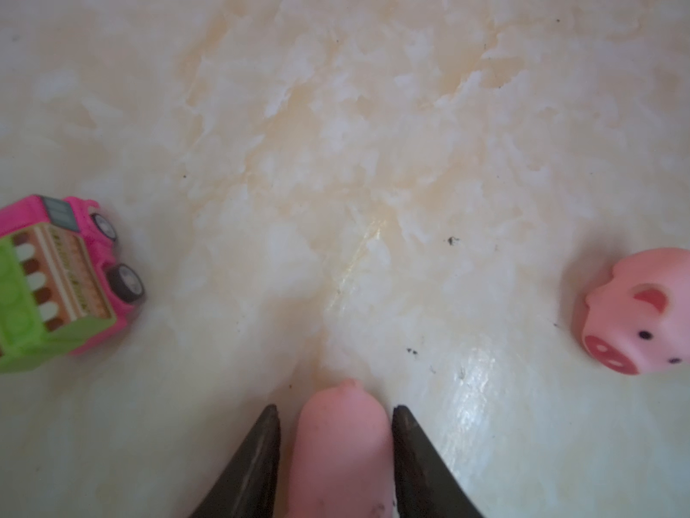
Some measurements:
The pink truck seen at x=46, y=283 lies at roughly 3 in from the camera.
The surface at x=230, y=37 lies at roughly 5 in from the camera.
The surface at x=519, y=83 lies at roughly 6 in from the camera.
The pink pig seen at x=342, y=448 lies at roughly 3 in from the camera.
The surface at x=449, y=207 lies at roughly 5 in from the camera.
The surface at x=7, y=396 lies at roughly 4 in from the camera.
